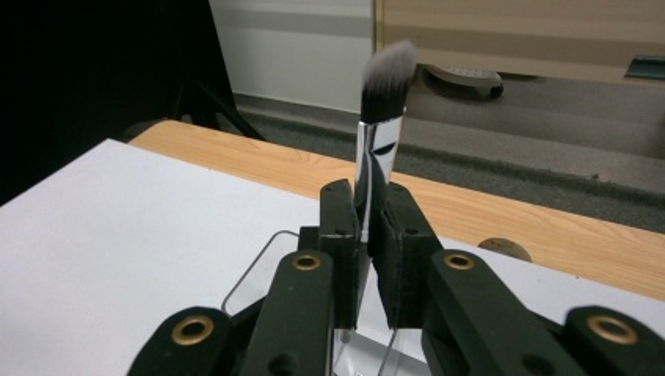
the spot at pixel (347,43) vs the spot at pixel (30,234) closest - the spot at pixel (30,234)
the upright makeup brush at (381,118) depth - 8 centimeters
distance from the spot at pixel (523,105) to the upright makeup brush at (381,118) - 183 centimeters
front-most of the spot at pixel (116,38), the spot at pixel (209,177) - the spot at pixel (209,177)
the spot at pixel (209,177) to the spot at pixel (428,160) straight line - 112 centimeters
